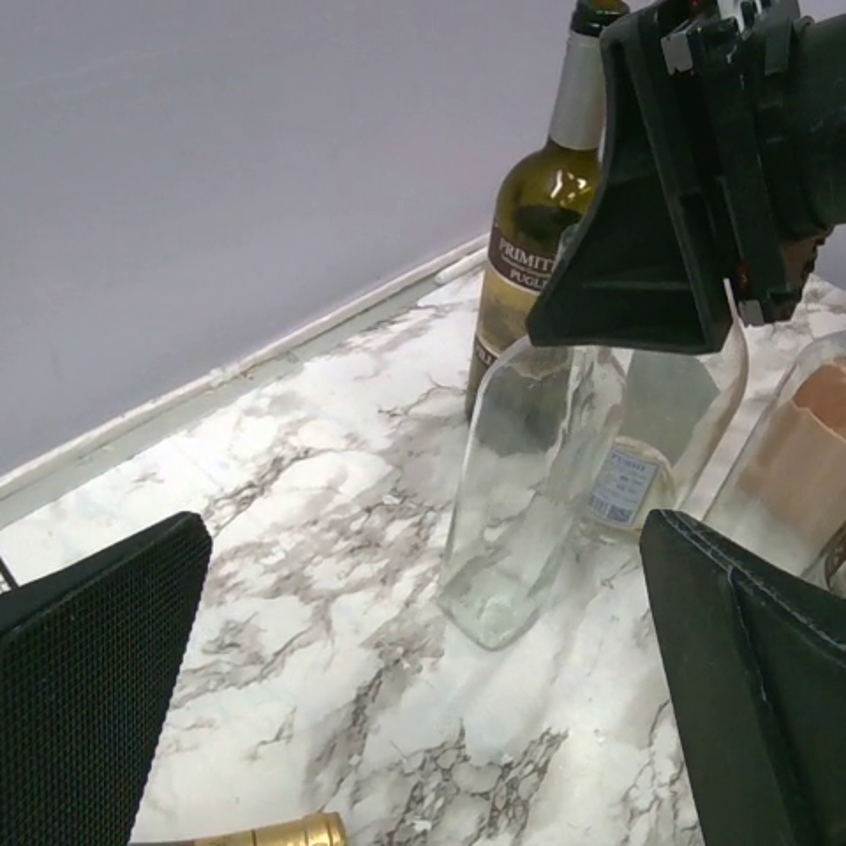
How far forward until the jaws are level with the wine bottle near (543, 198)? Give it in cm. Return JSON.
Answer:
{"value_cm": 28.8}
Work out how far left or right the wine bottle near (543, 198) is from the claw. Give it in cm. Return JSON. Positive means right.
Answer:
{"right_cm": 5.6}
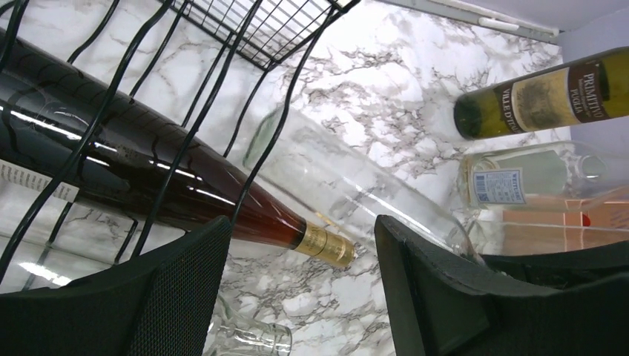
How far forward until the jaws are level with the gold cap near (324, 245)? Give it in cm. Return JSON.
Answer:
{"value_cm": 6.0}
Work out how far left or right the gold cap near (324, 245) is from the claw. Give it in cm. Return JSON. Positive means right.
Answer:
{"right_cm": 1.4}
